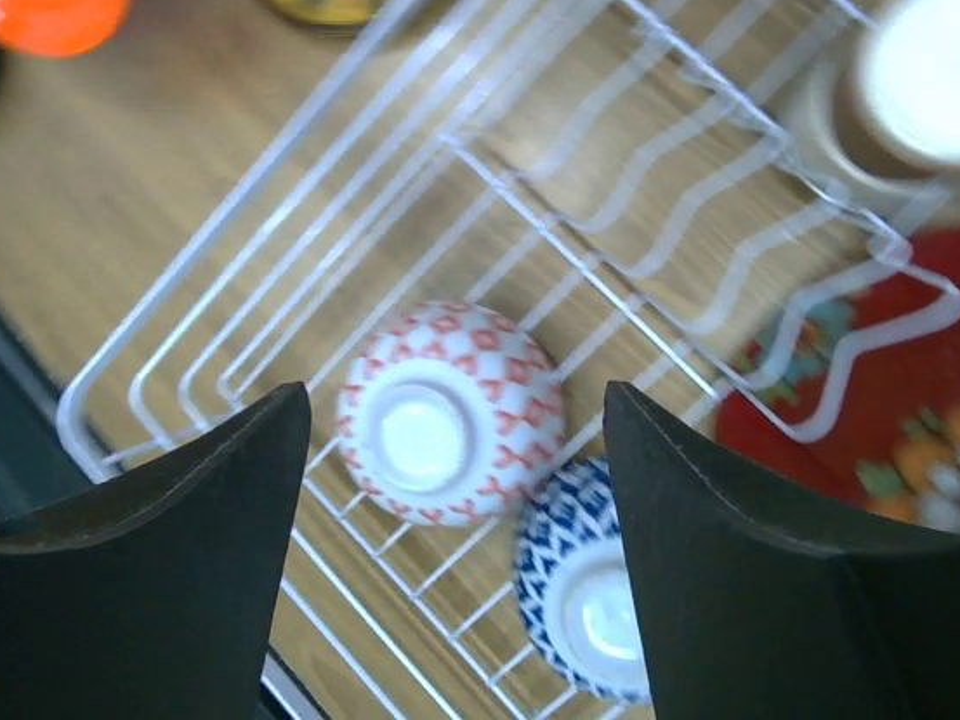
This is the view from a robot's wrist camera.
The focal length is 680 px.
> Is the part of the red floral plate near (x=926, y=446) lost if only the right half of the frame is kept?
No.
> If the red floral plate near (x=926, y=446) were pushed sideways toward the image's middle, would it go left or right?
Left.
